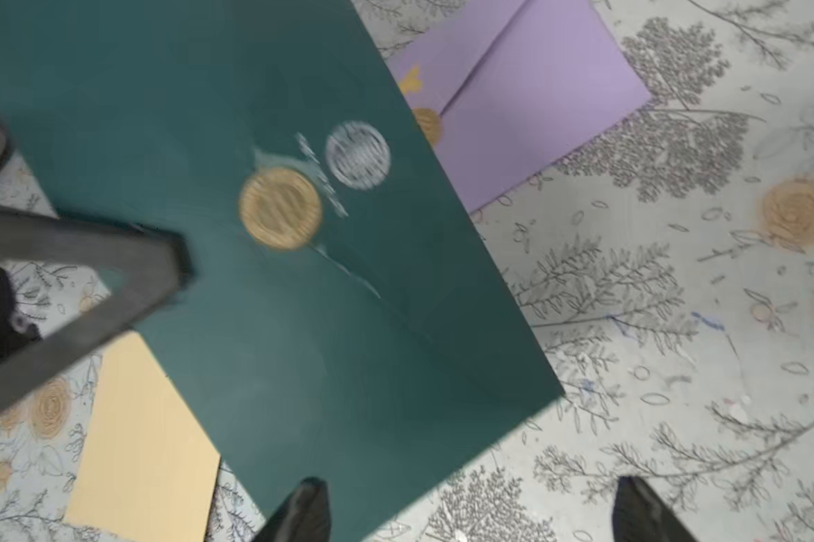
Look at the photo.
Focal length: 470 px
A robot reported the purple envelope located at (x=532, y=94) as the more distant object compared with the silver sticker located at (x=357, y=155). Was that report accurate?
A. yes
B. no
A.
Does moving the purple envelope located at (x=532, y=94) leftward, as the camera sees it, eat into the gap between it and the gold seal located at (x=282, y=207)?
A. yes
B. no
A.
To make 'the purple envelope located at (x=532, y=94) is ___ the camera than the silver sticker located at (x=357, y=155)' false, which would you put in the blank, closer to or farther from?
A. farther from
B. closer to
B.
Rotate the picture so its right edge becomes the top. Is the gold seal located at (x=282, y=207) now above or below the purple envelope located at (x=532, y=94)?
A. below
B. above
A.
